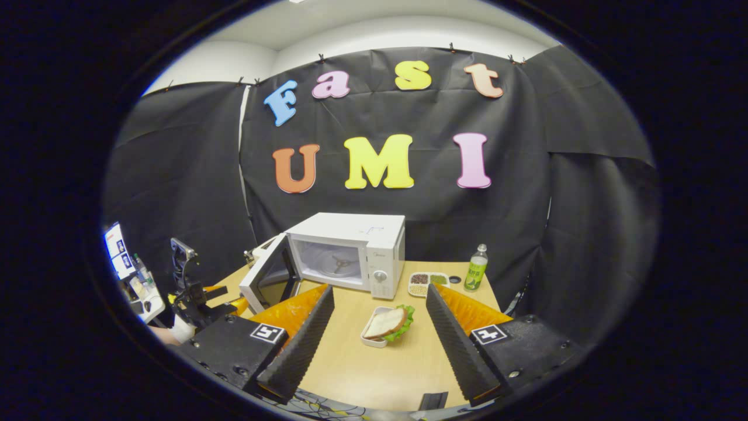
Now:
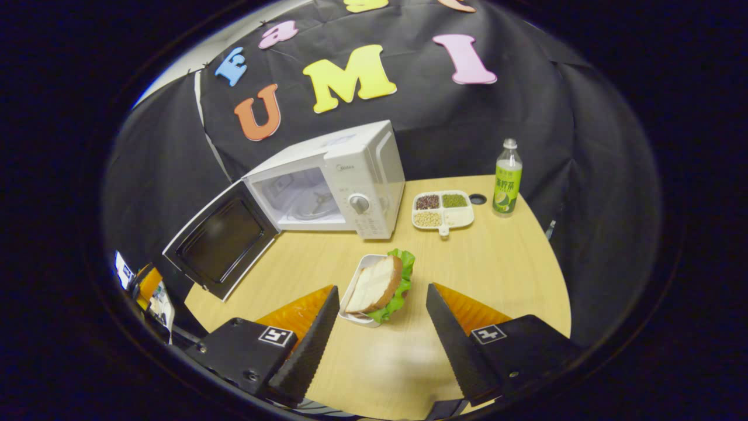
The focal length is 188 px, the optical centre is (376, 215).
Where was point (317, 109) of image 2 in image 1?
[347, 184]
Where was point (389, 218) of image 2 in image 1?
[394, 287]
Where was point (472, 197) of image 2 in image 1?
[451, 278]
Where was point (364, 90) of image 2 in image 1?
[389, 180]
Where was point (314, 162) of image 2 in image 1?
[355, 244]
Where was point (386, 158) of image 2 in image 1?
[400, 247]
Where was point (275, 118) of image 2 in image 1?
[309, 179]
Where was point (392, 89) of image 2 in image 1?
[410, 183]
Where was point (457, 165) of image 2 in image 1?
[445, 250]
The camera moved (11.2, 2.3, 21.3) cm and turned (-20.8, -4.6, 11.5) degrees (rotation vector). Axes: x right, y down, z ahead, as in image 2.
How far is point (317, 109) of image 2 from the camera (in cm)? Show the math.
In image 1: (347, 184)
Lens distortion: too large to triangulate
Depth by eye ≈ 67.5 cm
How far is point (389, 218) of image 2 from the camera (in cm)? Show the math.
In image 1: (394, 287)
Lens distortion: too large to triangulate
Depth by eye ≈ 43.8 cm
